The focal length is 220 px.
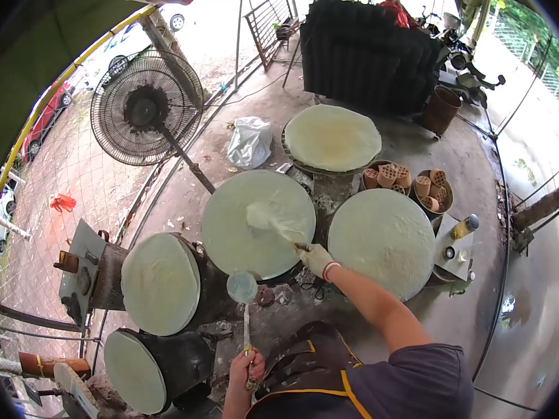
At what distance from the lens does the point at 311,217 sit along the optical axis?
0.701 metres

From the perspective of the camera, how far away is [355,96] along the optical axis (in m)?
1.759

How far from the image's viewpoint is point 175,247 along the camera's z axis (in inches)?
27.27

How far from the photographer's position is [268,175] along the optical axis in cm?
77.3

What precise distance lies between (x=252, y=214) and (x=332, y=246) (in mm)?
279

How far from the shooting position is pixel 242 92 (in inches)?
89.80

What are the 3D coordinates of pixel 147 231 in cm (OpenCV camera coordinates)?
(-119.9, 19.5, 167.6)

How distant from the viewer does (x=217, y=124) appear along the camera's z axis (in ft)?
7.025

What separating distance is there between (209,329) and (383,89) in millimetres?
2429

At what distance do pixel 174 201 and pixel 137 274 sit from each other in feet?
3.921

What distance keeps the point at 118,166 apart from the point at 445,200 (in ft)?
11.908

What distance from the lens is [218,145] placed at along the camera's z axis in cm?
200.6

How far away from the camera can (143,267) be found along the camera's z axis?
0.675 meters

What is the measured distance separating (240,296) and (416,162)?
6.293ft

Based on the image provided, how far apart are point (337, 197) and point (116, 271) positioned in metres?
1.160

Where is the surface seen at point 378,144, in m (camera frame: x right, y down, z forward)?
(0.387, -0.256, 0.754)

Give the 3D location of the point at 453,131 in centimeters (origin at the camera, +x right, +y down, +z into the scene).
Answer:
(207.6, -95.2, 180.9)

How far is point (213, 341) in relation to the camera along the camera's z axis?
3.365 ft
